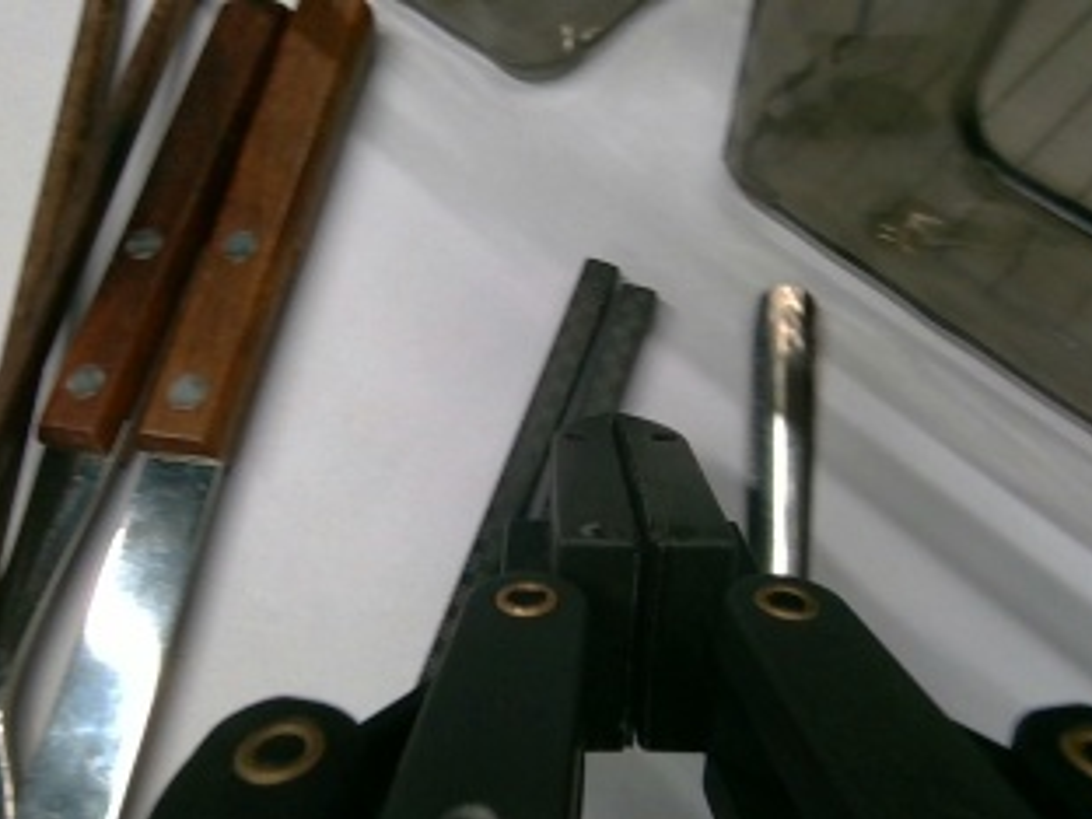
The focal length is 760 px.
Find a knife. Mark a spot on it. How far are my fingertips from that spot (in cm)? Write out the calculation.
Where the fingertips would meet: pixel (594, 464), depth ≈ 11.2 cm
Knife: pixel (78, 775), depth ≈ 10.4 cm
Ahead = object depth - fingertip depth = 10.4 - 11.2 = -0.8 cm
Right of the fingertips ≈ -7.2 cm
Down from the fingertips ≈ 4.3 cm
Total distance = sqrt(ahead^2 + right^2 + down^2) = sqrt((-0.8)^2 + (-7.2)^2 + 4.3^2) = 8.4 cm
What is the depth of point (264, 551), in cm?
11.7
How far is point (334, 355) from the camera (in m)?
0.130
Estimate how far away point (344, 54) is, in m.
0.144
